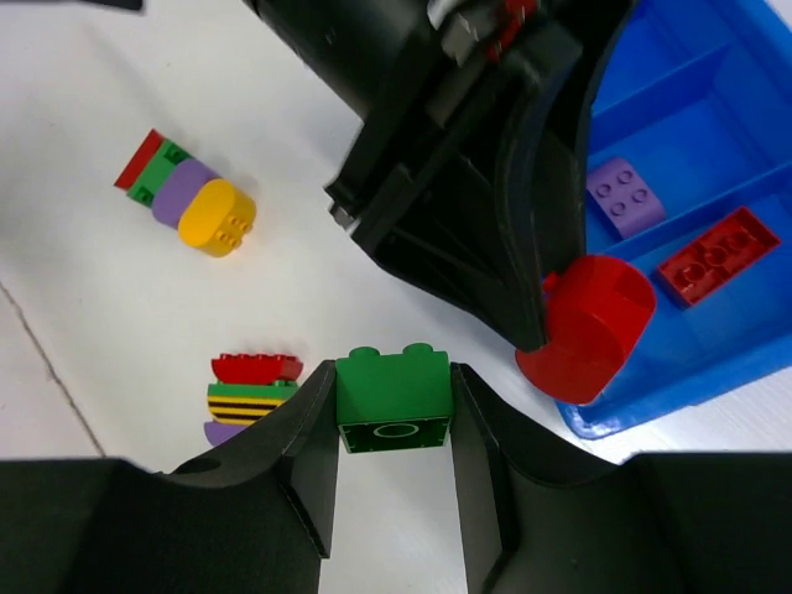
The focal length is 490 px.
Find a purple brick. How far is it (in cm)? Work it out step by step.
Location: (616, 188)
Edge pixels: (604, 213), (644, 182)
Span in pixels = sqrt((644 - 604)^2 + (213 - 182)^2) = 51 px
True span ≈ 3.2 cm
Distance = focal length * true span / span in pixels = 490 * 3.2 / 51 = 30.7 cm
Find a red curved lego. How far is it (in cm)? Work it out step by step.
Location: (245, 370)
Edge pixels: (213, 369), (301, 369)
Span in pixels = 301 - 213 = 88 px
True span ≈ 6.6 cm
Distance = focal length * true span / span in pixels = 490 * 6.6 / 88 = 36.8 cm
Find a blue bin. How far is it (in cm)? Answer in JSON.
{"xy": [694, 104], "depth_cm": 33.7}
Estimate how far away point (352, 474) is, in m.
0.356
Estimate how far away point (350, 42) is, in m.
0.145
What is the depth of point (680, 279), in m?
0.305
